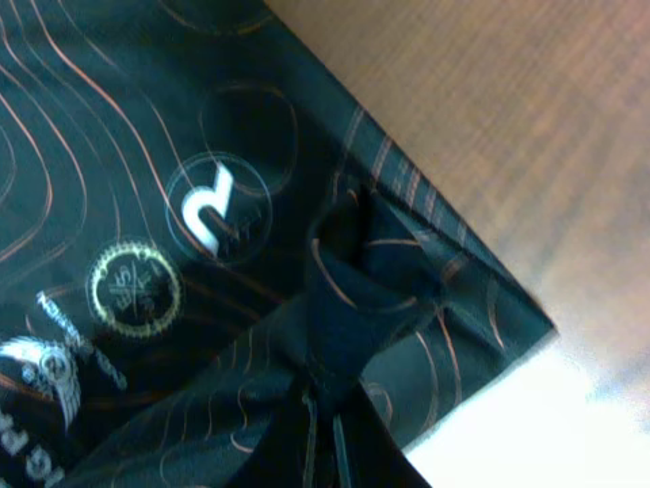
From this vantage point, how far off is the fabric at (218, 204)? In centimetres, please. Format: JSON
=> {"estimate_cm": 18.0}
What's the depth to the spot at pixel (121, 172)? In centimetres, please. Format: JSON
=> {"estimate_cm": 18.1}
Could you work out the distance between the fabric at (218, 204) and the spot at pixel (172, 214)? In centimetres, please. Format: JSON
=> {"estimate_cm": 2.0}
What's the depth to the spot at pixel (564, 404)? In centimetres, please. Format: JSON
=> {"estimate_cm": 18.3}
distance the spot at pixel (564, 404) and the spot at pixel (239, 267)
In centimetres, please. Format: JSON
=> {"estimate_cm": 14.7}
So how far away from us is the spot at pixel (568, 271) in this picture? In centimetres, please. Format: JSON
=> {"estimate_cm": 17.5}
